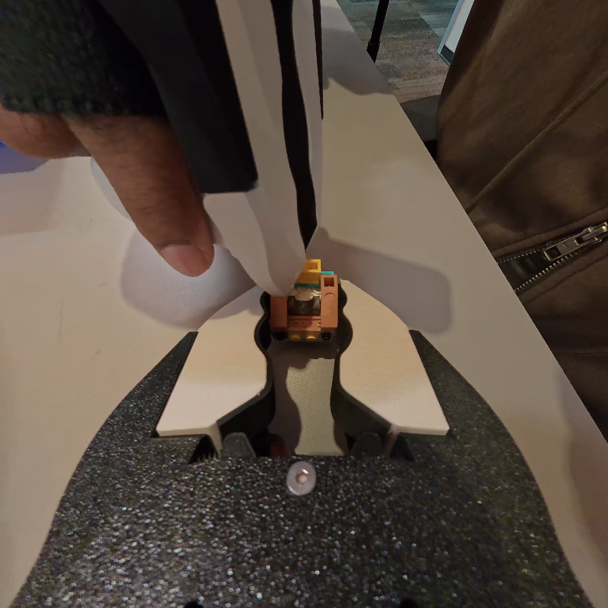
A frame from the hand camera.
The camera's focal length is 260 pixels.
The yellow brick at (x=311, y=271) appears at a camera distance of 12.2 centimetres.
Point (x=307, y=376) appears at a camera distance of 15.2 centimetres.
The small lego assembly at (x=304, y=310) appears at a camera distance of 12.7 centimetres.
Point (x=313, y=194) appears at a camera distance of 10.4 centimetres.
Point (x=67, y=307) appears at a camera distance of 15.7 centimetres.
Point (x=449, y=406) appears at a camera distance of 6.7 centimetres.
